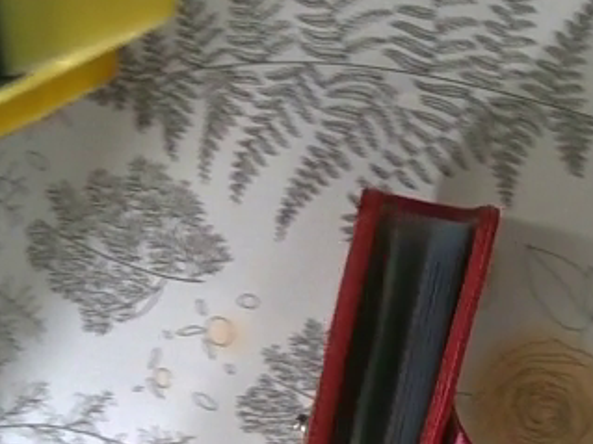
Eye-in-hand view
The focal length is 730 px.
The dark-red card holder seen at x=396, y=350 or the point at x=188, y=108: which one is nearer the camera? dark-red card holder seen at x=396, y=350
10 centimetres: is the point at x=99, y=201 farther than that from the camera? Yes
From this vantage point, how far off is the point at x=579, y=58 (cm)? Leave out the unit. 18.4
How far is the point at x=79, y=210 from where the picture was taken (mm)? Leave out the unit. 248
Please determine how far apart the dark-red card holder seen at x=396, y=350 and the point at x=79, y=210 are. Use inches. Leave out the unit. 4.9
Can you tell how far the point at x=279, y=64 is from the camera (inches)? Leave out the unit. 8.6
